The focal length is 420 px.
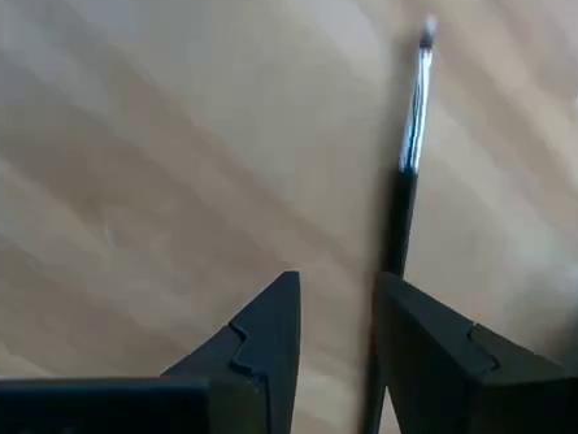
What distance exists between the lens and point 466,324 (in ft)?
0.246

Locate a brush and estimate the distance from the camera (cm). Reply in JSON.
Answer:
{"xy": [404, 176], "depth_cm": 12.7}

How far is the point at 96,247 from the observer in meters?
0.110

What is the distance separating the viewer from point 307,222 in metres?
0.124

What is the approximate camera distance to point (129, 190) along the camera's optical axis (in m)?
0.108

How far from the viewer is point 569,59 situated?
13.2cm

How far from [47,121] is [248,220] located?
0.178 ft

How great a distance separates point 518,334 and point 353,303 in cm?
7.5

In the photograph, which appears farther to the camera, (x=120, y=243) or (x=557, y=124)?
(x=557, y=124)

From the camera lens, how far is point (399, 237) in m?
0.132

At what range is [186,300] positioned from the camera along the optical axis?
121 mm

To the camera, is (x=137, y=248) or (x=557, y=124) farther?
(x=557, y=124)

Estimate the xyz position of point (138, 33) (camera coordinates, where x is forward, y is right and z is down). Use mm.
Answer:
(98, -35, -43)

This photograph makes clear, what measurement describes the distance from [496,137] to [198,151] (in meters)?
0.094

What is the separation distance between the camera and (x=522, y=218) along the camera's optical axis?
14.5cm

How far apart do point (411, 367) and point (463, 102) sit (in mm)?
85

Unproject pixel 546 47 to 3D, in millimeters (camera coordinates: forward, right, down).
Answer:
(128, 81, -53)
